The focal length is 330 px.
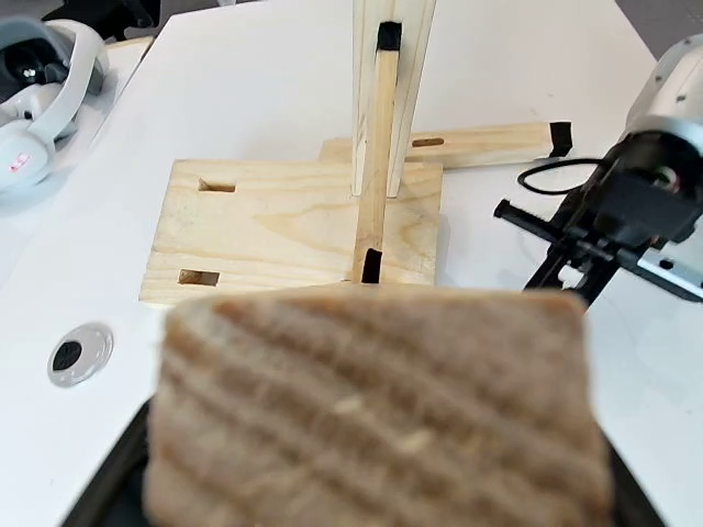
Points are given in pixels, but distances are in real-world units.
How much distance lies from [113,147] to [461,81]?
0.43 meters

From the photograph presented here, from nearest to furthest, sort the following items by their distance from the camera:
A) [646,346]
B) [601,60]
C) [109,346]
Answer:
[646,346], [109,346], [601,60]

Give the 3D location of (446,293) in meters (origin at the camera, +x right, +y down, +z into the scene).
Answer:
(0.017, 0.001, 0.066)

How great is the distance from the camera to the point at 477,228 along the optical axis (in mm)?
290

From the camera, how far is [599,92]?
34.7 centimetres

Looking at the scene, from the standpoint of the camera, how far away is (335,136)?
0.37m

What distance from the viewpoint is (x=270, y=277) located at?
9.41 inches

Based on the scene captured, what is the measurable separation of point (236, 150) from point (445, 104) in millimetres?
240

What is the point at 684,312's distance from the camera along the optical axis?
234mm

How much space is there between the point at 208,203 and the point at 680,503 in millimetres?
372

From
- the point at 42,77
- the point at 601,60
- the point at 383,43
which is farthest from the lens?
the point at 42,77

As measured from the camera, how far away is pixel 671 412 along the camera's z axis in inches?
8.14

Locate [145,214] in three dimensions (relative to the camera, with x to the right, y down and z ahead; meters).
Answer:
(-0.226, -0.078, 0.354)

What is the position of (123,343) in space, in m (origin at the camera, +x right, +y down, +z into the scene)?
(-0.200, 0.047, 0.284)

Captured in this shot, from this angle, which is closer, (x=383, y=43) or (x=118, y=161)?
(x=383, y=43)

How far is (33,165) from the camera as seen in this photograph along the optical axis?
383 mm

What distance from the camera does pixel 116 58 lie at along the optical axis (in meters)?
0.53

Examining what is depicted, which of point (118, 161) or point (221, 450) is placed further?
point (118, 161)

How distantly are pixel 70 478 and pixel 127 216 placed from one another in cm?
24.7

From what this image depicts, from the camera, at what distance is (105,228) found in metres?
0.35

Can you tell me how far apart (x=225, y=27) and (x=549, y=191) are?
542 mm

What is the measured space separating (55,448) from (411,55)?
0.35 metres

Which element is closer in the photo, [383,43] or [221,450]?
[221,450]
